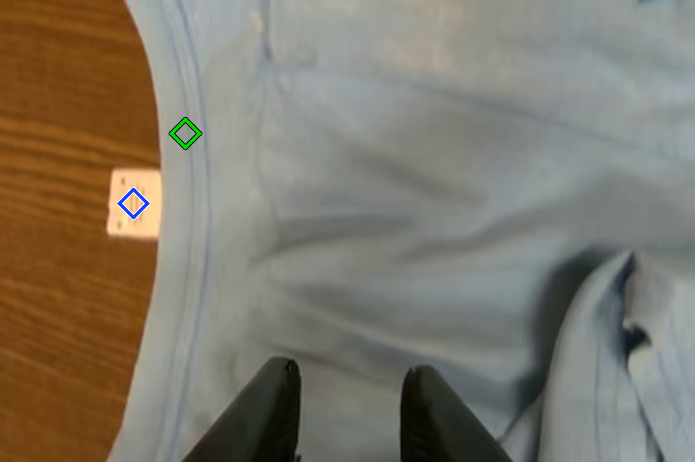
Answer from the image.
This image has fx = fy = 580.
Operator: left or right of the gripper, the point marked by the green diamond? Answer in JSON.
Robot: {"estimate": "left"}
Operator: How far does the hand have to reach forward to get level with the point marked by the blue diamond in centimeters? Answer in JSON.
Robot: {"estimate_cm": 12.9}
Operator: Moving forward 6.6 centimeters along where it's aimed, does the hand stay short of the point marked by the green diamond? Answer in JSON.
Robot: {"estimate": true}
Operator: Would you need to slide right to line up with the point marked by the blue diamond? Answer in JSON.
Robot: {"estimate": false}
